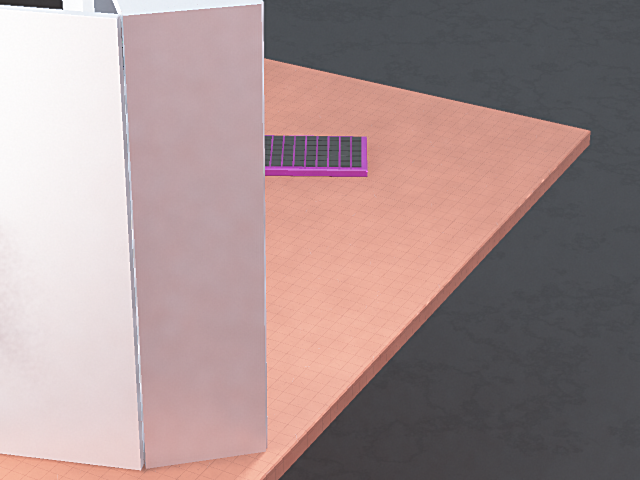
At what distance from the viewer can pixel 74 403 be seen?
6.884 feet

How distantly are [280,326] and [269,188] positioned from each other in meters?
0.424

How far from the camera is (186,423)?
2.119 metres

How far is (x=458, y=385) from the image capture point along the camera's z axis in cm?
346.4

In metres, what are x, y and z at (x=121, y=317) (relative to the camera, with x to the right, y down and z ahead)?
(-0.233, 0.091, 2.025)

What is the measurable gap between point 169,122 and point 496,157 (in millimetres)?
1090

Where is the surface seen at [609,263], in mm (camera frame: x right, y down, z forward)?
(654, 53, 3900)

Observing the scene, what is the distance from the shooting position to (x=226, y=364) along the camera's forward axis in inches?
82.39

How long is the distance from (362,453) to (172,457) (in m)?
1.160

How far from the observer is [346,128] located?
3.001m

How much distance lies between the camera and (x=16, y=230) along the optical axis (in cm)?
199.3

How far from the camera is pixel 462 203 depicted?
276.0 cm

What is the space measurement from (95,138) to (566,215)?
2.339m

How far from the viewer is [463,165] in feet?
9.445

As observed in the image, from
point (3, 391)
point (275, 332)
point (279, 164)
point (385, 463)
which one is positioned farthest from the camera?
point (385, 463)

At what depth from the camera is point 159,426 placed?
211.2 centimetres

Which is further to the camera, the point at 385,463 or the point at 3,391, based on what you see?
the point at 385,463

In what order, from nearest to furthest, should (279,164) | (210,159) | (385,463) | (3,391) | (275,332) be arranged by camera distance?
(210,159) → (3,391) → (275,332) → (279,164) → (385,463)

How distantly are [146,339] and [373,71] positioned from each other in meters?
2.877

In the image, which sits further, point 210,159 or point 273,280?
point 273,280

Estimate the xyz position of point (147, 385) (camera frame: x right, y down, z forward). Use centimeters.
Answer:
(-20.8, 17.5, 207.9)

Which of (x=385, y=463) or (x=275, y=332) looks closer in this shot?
(x=275, y=332)

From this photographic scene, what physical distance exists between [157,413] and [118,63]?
1.532ft
